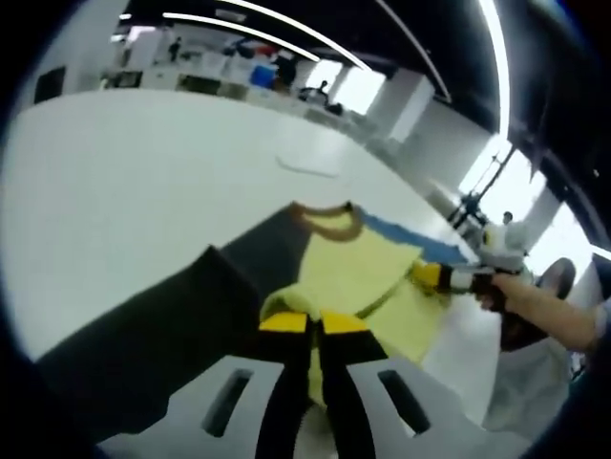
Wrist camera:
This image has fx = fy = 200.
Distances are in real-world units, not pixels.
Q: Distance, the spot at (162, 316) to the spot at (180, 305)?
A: about 0.017 metres
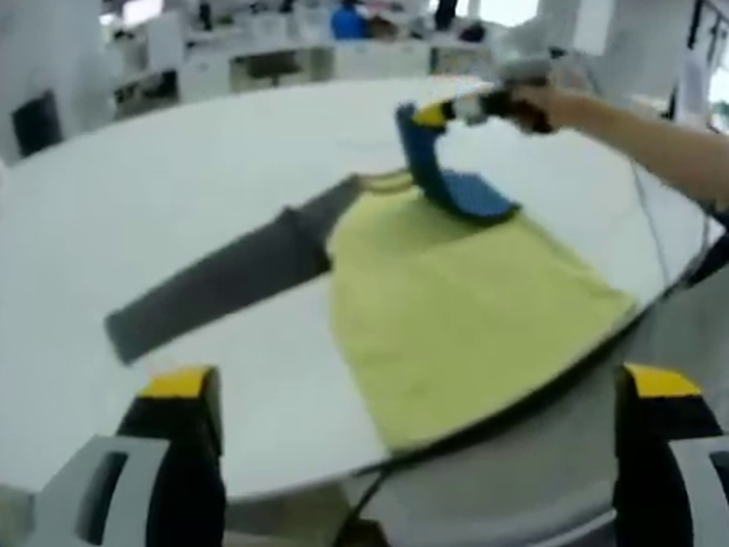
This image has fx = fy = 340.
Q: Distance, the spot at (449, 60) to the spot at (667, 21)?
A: about 3.561 metres
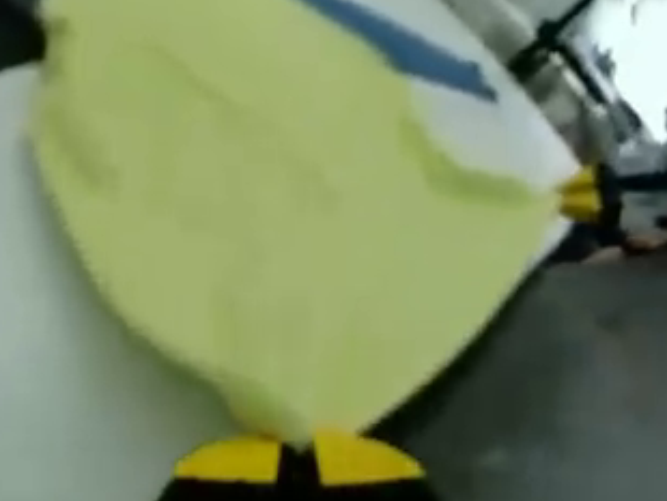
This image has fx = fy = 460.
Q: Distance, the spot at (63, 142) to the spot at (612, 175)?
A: about 0.401 metres
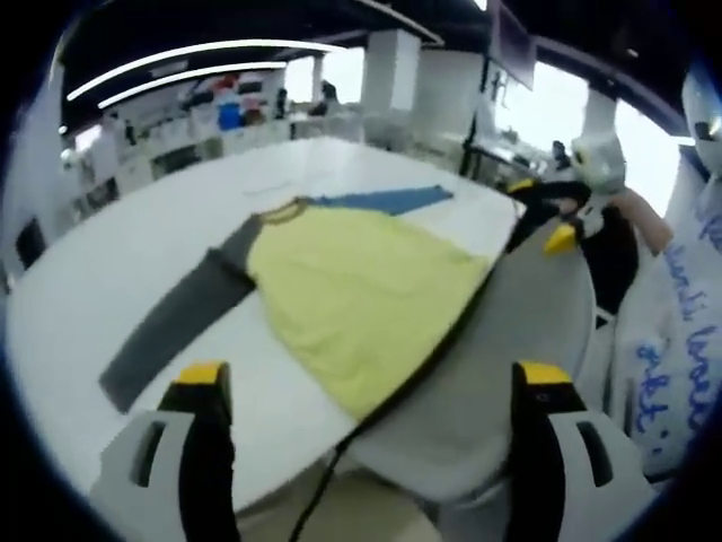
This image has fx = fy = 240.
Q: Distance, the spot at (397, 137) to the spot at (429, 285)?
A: about 3.466 metres
